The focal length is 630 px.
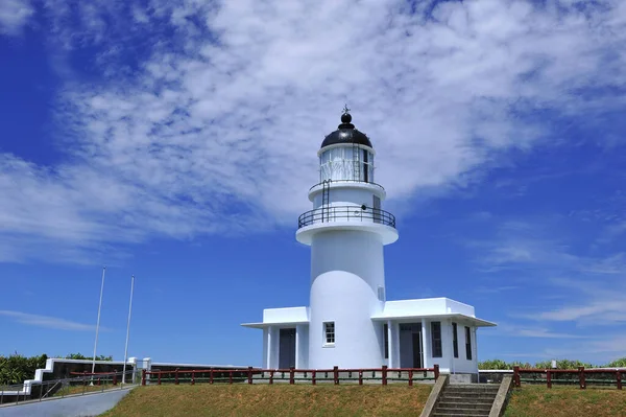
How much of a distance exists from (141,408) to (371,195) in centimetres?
1286

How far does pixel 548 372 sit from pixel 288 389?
345 inches

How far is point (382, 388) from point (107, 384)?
516 inches

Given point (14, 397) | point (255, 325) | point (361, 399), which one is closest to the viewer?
point (361, 399)

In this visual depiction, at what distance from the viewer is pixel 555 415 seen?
1764 cm

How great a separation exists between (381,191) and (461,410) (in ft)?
37.9

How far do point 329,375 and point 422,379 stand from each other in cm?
479

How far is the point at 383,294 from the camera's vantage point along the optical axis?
90.8ft

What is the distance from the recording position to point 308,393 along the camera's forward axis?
21875 millimetres

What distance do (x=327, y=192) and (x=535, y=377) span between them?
11.2 m

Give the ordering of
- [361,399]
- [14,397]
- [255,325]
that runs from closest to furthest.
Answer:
[361,399] < [14,397] < [255,325]

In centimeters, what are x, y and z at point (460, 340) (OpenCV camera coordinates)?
(615, 548, 2645)

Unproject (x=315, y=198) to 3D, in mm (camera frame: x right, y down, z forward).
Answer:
(118, -470, 28609)

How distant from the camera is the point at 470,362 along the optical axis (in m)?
27.2

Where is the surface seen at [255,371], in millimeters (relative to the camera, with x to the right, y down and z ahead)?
(-2247, 6317, 24641)

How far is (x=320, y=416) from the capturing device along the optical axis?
66.1 feet

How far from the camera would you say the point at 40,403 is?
23.6m

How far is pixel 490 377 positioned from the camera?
1117 inches

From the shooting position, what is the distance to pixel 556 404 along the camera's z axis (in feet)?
59.6

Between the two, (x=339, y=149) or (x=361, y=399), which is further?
(x=339, y=149)

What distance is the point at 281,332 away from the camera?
2956 centimetres

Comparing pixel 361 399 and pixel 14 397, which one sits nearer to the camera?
pixel 361 399
